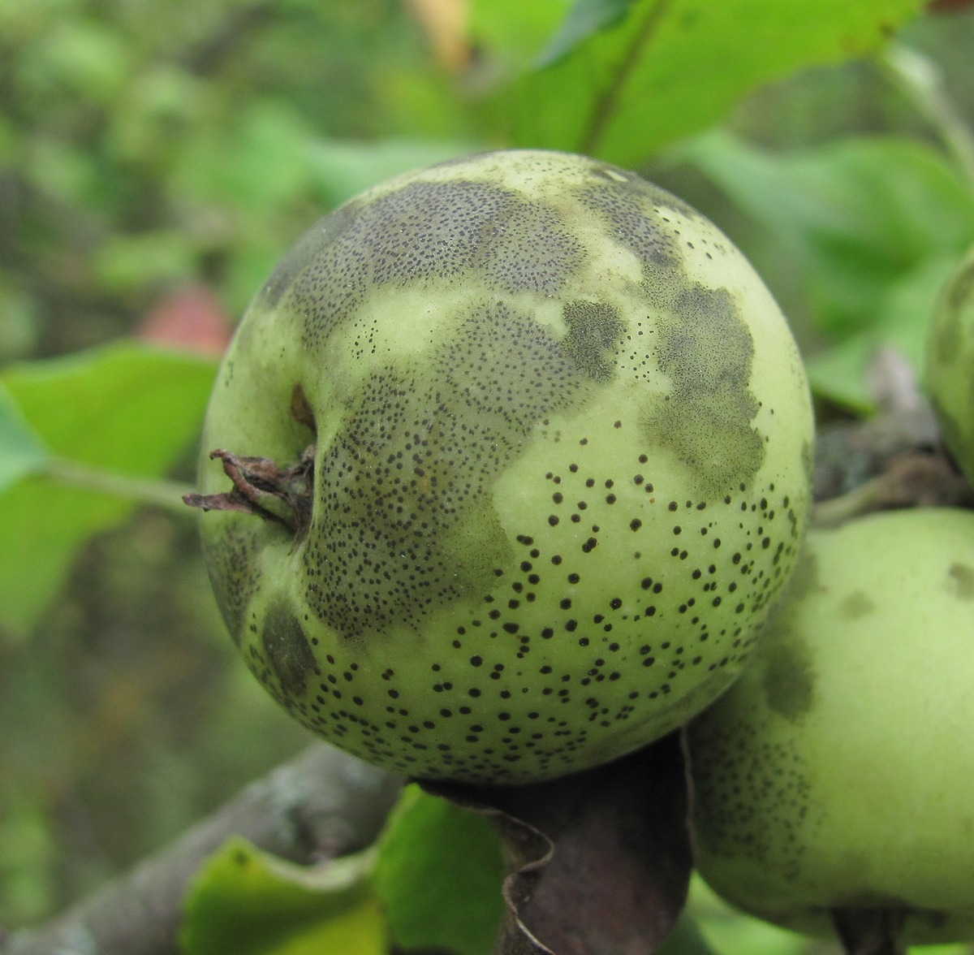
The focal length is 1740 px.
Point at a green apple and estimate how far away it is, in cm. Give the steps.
Pixel: (506, 467)
Edge pixels: (355, 749), (652, 189)
Size in pixels = √((652 - 355)² + (749 - 189)²) = 634 px
Real size ≈ 6.3 cm
Depth = focal length × real size / size in pixels = 1740 × 6.3 / 634 = 17.3 cm
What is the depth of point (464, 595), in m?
0.167
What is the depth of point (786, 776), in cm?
19.6
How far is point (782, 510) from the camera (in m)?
0.180
